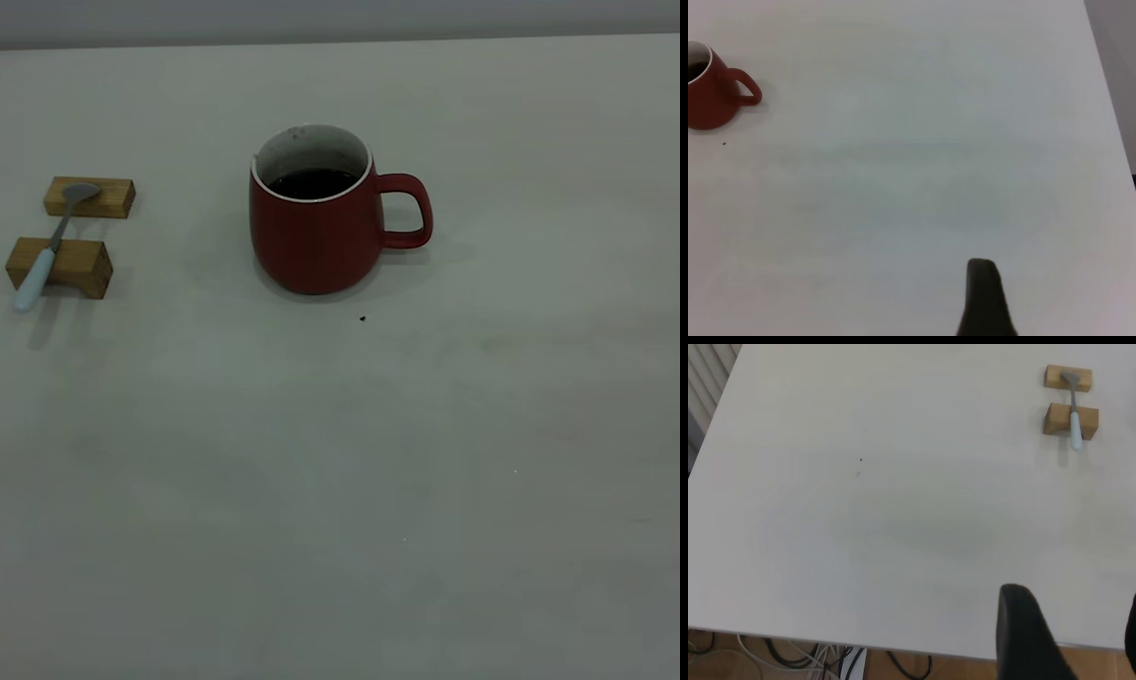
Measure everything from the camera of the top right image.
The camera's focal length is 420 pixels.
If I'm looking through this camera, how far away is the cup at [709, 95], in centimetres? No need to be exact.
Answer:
Close to 54 cm.
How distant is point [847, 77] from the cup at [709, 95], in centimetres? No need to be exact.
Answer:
roughly 19 cm
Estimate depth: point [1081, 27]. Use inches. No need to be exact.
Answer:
27 in.
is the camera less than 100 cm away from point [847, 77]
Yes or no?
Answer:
yes
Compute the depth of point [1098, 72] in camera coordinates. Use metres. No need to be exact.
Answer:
Close to 0.64 m.
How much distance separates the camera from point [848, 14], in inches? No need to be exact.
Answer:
The depth is 28 in.
